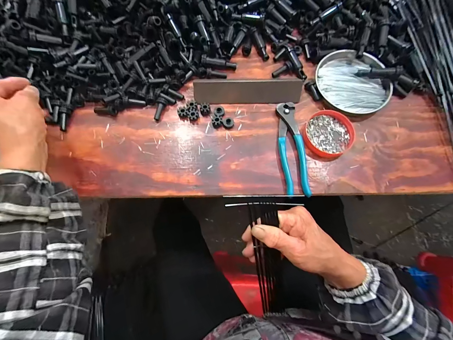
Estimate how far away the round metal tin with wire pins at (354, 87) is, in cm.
40.1
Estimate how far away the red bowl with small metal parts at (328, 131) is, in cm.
36.3
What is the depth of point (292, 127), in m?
0.349
